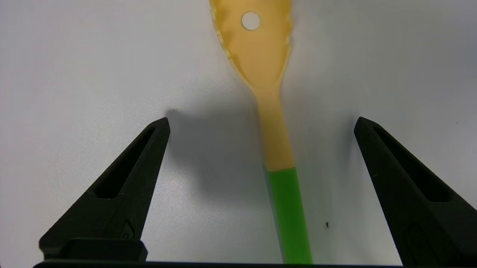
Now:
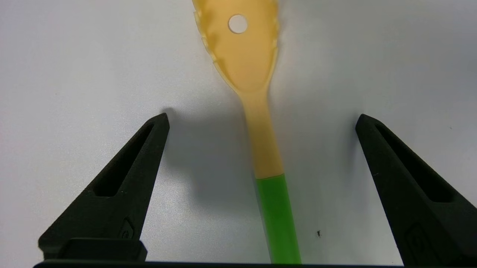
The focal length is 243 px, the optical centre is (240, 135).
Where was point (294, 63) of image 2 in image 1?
[305, 60]
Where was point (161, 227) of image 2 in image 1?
[175, 218]
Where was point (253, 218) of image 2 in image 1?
[264, 210]
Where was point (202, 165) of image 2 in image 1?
[215, 158]
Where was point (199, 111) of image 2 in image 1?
[213, 106]
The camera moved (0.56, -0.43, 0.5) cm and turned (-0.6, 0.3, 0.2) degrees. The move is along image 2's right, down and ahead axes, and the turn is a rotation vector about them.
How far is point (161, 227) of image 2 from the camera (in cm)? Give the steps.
In image 1: (175, 218)
Lens distortion: small
With the camera's turn undone = (175, 218) rotated by (0.6, -0.3, -0.2) degrees = (174, 216)
Parallax in x = 174 - 161 = 13 px
Pixels from centre = 174 - 240 = -66 px
Depth = (focal length · move right - pixels from centre · move ahead) / parallax = (243 · 0.56 - (-66) · 0.5) / 13 = (136.08 - (-33)) / 13 = 169.08 / 13 = 13.0 cm
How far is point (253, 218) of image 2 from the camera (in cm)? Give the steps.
In image 1: (264, 210)
Lens distortion: small
With the camera's turn undone = (264, 210) rotated by (0.6, -0.3, -0.2) degrees = (263, 207)
Parallax in y = 207 - 218 = -11 px
Pixels from centre = 207 - 135 = 72 px
Depth = (focal length · move down - pixels from centre · move ahead) / parallax = (243 · (-0.43) - 72 · 0.5) / (-11) = (-104.49 - 36) / (-11) = -140.49 / (-11) = 12.8 cm
